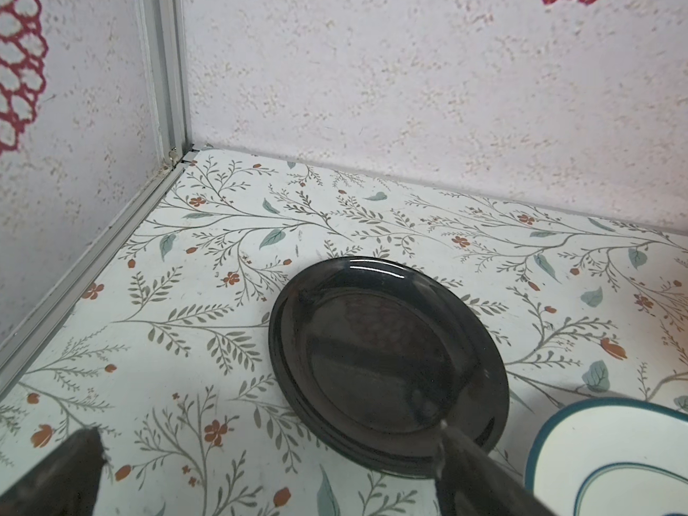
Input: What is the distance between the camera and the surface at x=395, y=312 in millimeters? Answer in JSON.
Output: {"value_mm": 275}
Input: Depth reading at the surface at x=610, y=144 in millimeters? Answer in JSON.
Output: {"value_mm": 446}
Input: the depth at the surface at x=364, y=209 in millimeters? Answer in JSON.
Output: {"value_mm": 379}
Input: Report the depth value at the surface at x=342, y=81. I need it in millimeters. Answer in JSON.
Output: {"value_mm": 407}
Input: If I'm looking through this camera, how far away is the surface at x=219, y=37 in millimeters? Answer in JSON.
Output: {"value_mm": 378}
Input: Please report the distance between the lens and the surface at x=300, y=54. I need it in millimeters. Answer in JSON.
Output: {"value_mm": 390}
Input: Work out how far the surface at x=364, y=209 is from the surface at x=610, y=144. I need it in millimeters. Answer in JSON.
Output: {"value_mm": 274}
